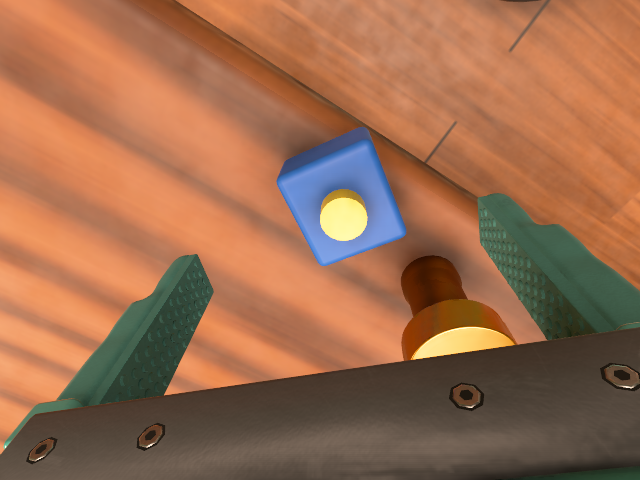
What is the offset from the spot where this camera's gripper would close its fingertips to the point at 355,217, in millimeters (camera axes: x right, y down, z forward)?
(10, -13, 21)

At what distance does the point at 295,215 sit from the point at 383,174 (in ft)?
0.155

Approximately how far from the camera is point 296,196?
0.184 metres

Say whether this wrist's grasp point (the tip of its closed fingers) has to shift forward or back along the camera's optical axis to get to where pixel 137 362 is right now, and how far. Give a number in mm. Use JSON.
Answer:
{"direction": "back", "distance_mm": 45}

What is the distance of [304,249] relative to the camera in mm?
238

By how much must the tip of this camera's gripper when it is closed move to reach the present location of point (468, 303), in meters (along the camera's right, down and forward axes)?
(0.064, 0.027, 0.027)

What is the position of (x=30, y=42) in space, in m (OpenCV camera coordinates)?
(-0.144, -0.098, 0.189)

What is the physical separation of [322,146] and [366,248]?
0.188ft

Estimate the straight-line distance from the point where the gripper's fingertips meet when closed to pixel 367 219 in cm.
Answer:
4.2

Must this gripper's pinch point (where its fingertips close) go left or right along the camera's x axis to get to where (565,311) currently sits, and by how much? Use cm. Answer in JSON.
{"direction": "right", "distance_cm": 5.0}

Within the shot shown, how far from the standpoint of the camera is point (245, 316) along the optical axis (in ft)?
0.866

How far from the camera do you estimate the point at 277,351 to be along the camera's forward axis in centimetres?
27.8

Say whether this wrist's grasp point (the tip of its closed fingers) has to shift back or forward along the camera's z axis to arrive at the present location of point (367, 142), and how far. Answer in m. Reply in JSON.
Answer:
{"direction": "forward", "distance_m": 0.020}

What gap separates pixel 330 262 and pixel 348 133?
6.8cm

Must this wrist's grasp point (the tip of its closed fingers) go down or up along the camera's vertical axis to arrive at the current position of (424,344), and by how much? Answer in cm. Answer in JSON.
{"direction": "down", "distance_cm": 4.4}

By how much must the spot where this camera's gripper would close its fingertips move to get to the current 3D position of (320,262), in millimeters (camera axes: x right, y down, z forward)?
(-6, 9, 49)

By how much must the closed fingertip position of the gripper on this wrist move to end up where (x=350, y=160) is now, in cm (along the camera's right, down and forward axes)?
(0.8, -4.0, 2.2)

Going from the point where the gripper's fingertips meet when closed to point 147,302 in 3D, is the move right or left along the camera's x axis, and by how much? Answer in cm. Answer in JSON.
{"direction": "left", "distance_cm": 6.4}

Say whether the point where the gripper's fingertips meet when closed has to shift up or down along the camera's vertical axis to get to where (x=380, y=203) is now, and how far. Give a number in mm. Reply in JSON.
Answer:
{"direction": "up", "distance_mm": 21}

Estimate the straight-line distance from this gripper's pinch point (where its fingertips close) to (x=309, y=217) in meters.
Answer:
0.041
